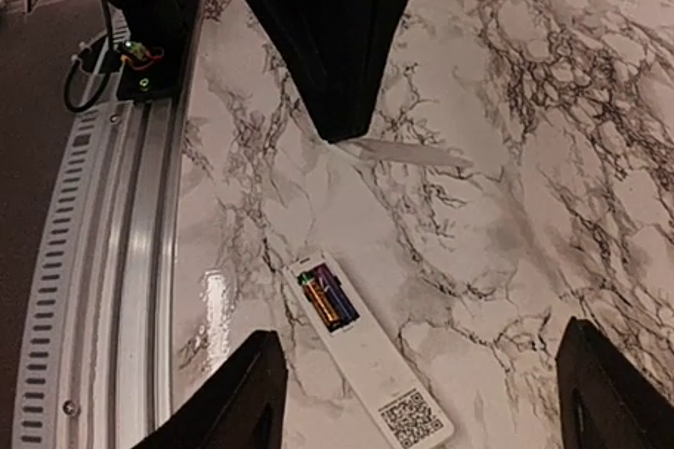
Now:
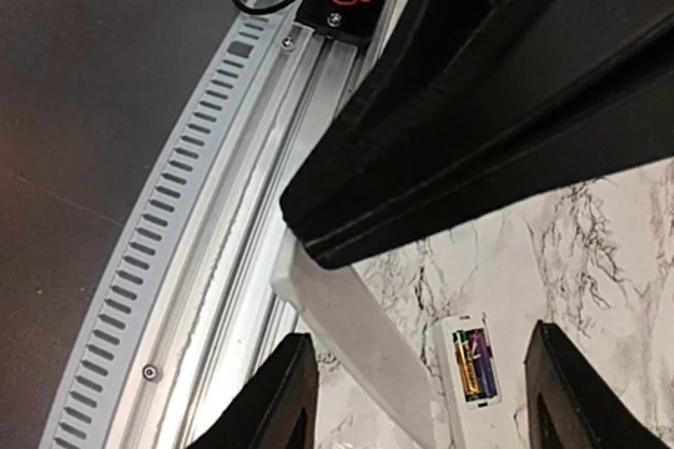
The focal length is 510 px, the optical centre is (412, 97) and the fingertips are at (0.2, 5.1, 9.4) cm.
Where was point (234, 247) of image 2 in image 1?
[109, 286]
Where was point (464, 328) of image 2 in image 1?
[307, 269]
